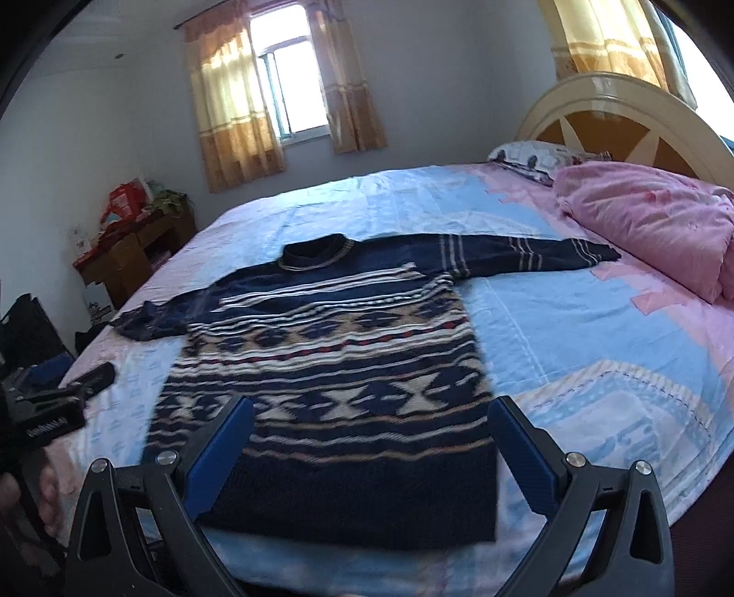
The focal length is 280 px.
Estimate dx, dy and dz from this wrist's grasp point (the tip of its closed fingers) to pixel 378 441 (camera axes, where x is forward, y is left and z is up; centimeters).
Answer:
(9.5, -0.7, -6.9)

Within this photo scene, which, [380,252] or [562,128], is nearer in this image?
[380,252]

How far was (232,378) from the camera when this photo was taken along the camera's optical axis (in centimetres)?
33.0

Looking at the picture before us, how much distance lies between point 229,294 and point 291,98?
7.076 feet

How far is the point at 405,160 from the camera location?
2.00 metres

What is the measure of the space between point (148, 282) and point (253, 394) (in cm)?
85.3

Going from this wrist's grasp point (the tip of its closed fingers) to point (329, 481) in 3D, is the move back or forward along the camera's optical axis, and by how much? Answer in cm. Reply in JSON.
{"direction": "forward", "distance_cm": 7.0}

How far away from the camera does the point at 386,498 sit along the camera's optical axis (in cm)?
18.1

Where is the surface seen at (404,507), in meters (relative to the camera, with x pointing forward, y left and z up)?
(0.172, -0.026, -0.140)

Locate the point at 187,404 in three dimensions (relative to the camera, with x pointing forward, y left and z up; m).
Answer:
(0.295, 0.232, -0.113)

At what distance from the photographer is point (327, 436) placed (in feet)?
0.78

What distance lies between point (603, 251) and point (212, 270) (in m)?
0.95

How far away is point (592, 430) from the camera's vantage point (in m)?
0.17

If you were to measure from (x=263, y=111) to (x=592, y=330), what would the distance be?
8.051ft

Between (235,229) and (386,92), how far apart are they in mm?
1700

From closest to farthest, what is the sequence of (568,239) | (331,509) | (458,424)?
1. (331,509)
2. (458,424)
3. (568,239)

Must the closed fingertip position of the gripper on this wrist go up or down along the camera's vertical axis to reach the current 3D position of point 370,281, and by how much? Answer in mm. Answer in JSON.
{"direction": "up", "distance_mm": 94}

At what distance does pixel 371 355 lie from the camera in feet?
1.04

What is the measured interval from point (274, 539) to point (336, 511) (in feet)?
0.23

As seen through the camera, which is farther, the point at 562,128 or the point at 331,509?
the point at 562,128

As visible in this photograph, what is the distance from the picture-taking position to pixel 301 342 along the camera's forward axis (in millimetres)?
364

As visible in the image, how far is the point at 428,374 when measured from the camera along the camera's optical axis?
0.28m

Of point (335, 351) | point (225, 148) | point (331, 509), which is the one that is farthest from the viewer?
point (225, 148)

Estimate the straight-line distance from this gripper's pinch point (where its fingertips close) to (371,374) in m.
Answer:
0.17

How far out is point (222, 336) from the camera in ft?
1.36

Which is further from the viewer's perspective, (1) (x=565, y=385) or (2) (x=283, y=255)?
(2) (x=283, y=255)

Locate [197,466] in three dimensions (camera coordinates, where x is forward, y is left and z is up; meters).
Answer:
(0.063, 0.051, -0.044)
